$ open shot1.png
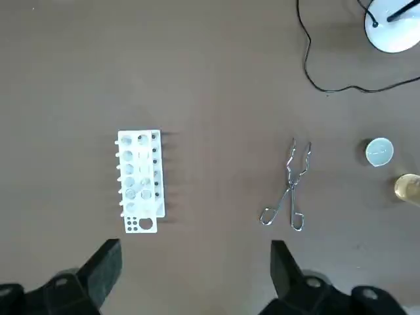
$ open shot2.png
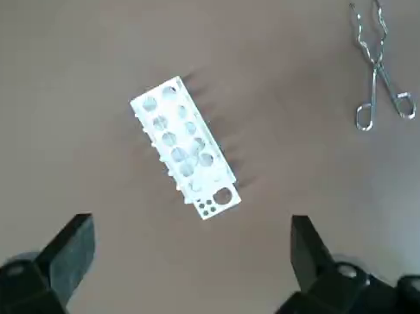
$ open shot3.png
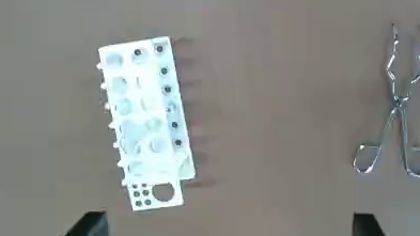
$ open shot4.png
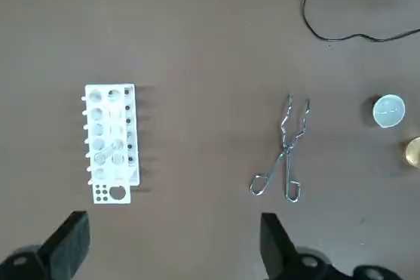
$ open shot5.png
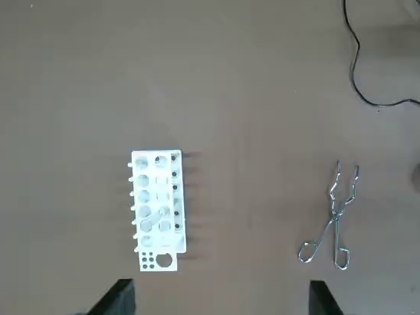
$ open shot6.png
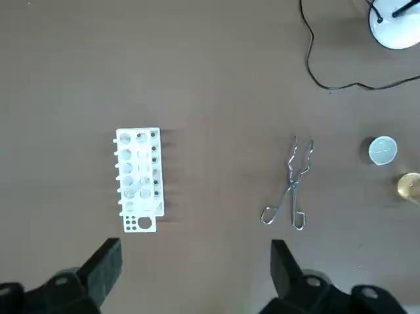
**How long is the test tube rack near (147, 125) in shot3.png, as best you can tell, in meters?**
I make the test tube rack near (147, 125) in shot3.png about 0.22 metres.

